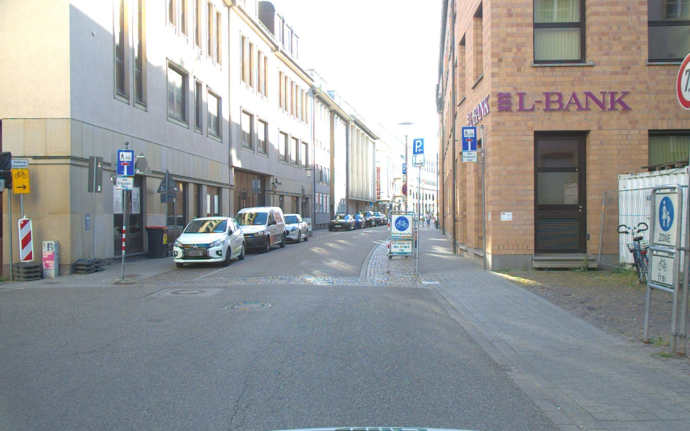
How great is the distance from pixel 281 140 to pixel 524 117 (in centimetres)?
2797

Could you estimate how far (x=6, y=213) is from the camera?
51.0ft

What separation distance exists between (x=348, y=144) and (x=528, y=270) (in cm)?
5313

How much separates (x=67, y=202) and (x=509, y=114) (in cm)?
1192

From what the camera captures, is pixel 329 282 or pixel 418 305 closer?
pixel 418 305

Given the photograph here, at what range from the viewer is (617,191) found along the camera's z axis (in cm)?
1531

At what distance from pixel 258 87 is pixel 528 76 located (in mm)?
22777

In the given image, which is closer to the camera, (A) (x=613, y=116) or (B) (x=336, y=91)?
(A) (x=613, y=116)

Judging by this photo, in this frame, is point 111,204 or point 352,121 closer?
point 111,204

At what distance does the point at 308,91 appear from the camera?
49.0 meters

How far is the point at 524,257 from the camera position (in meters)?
15.4

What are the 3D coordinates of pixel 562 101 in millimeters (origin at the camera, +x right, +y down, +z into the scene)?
(5603, -2781, 15365)

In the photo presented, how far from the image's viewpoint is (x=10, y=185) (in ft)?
48.9

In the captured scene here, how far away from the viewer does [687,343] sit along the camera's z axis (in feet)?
20.6

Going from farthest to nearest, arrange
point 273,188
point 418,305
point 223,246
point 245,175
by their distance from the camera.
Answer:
point 273,188 > point 245,175 > point 223,246 > point 418,305

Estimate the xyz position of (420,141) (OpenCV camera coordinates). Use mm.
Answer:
(1878, -1814, 15612)

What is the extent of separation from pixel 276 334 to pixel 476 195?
12001 mm

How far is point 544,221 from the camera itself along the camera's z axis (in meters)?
15.8

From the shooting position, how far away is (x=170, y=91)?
2281 centimetres

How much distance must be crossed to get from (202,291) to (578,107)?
34.9 feet

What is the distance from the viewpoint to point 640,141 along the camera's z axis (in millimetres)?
15209

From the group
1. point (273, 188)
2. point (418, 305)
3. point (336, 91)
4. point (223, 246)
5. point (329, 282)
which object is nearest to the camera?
point (418, 305)

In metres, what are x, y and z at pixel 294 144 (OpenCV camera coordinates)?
(-4.35, -5.00, 44.91)
